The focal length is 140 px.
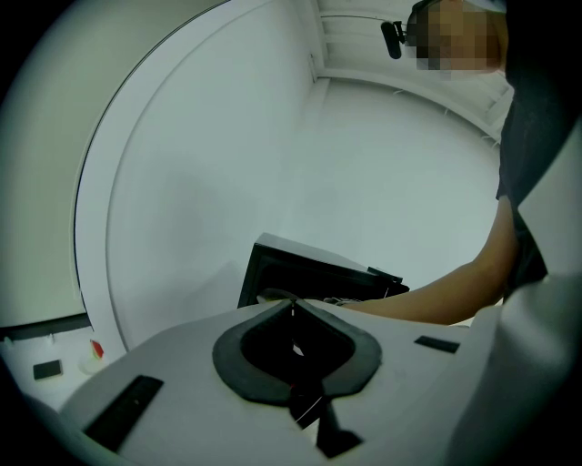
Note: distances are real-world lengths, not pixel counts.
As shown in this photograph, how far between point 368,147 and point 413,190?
480mm

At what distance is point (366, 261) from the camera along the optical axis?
0.896m

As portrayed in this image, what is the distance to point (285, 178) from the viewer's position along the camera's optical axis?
106.4 centimetres

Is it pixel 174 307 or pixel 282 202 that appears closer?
pixel 174 307

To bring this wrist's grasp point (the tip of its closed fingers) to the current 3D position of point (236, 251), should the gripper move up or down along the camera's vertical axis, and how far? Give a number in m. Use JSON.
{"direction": "down", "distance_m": 0.061}

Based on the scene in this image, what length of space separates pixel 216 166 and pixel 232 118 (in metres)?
0.233

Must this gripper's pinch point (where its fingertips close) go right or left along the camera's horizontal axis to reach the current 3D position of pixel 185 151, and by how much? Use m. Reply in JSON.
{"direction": "left", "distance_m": 0.384}

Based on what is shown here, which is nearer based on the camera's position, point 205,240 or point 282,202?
point 205,240

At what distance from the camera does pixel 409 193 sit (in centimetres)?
82.3

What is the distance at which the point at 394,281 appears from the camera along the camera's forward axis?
0.963ft

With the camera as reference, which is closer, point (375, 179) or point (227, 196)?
point (227, 196)

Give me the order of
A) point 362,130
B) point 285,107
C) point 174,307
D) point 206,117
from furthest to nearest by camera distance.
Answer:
point 362,130 > point 285,107 > point 174,307 > point 206,117

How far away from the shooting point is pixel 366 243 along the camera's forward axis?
35.55 inches

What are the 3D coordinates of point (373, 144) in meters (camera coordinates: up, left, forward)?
(0.712, -0.656, 0.898)

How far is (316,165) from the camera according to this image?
1.012 metres

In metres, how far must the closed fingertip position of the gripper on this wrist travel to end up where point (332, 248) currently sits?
0.902

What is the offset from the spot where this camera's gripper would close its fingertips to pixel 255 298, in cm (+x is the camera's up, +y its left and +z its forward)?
(-8.8, 8.7, 16.5)

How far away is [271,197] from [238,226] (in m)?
0.365

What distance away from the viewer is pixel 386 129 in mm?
865

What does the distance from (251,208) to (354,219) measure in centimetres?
70.5

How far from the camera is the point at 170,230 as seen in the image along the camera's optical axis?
41.1 cm

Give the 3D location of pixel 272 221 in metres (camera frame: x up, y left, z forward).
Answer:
(0.087, 0.154, 1.080)

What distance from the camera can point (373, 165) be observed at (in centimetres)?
90.0

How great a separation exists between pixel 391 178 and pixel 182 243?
1331 mm

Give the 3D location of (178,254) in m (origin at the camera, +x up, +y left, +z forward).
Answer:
(-0.088, 0.454, 0.458)

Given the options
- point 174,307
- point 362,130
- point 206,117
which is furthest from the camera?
point 362,130

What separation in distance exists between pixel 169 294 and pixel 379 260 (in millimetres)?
1227
